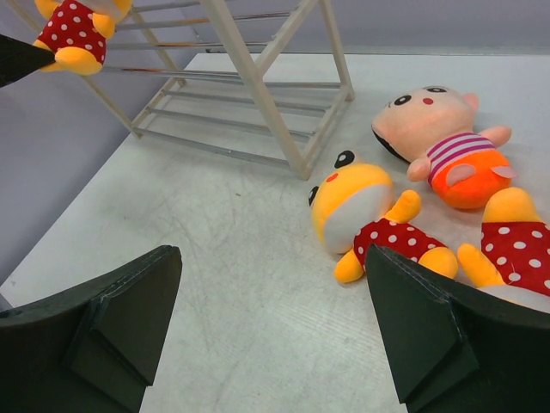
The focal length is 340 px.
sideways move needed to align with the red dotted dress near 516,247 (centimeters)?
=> right: 22.0cm
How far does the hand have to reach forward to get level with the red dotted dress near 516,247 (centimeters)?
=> 8.2cm
